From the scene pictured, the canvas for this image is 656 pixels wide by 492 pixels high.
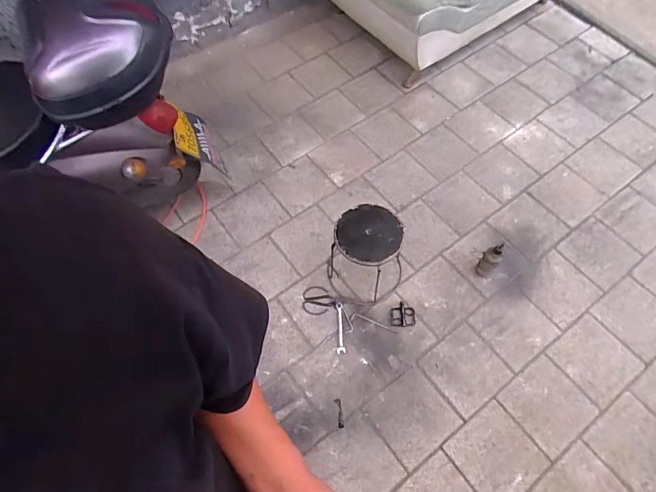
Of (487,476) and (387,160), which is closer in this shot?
(487,476)

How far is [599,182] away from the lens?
181.8 cm

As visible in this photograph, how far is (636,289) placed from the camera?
158.1cm

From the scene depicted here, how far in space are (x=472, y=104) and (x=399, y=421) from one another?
1.470 meters

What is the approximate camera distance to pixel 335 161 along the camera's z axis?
72.16 inches

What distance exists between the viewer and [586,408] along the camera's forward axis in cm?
138.5

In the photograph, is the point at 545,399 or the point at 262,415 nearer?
the point at 262,415

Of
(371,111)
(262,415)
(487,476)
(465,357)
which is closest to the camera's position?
(262,415)

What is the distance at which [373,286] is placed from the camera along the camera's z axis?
157.8cm

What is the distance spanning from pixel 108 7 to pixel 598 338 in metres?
1.768

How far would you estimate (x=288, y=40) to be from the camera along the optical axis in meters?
2.067

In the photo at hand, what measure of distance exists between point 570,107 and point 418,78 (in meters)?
0.746

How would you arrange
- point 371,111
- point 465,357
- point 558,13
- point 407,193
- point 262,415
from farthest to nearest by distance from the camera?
point 558,13 → point 371,111 → point 407,193 → point 465,357 → point 262,415

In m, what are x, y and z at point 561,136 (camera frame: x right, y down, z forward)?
(1.069, -0.500, 1.925)

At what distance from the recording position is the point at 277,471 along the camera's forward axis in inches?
18.64

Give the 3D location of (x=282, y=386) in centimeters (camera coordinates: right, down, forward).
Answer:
(-15.1, 46.7, 139.6)

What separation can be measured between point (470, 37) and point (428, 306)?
1418 millimetres

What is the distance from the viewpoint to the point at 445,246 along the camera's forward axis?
5.508 ft

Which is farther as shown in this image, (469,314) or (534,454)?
(469,314)

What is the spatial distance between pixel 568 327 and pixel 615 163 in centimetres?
84.5

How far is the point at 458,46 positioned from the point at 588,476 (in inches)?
76.19

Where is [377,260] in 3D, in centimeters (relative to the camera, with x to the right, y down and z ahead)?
(15.8, 4.7, 134.9)

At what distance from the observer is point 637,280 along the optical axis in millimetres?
1594
